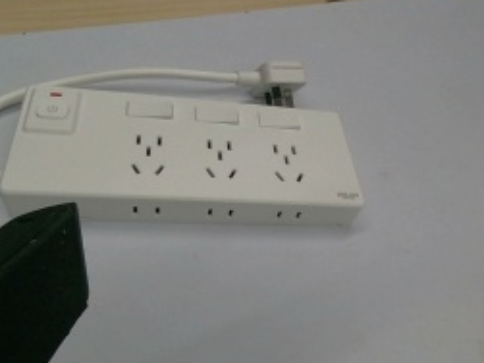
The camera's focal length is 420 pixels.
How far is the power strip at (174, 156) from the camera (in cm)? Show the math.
True size ≈ 20.7 cm
Edges: (12, 149), (351, 165)
Size in pixels = √((351 - 12)² + (165 - 149)²) = 339 px
Depth = focal length · true size / size in pixels = 420 · 20.7 / 339 = 25.6 cm
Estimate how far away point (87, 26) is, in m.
0.376
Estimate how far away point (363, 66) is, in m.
0.397
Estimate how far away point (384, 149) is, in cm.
33.5
